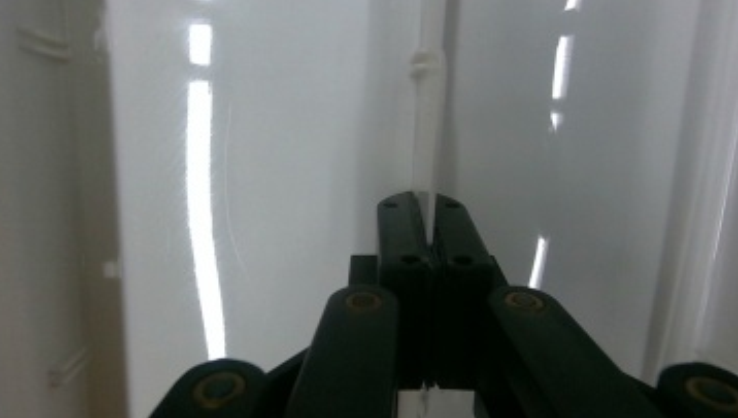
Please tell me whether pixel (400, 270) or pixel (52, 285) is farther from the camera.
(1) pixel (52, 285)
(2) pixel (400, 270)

1

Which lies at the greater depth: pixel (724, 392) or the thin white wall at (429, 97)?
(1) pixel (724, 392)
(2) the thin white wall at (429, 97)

2

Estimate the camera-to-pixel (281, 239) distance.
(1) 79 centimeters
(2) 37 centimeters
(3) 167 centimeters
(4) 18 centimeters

4

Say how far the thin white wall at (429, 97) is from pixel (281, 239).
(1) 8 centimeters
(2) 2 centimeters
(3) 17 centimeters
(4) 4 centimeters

1

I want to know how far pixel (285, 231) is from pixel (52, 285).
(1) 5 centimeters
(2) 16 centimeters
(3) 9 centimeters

3

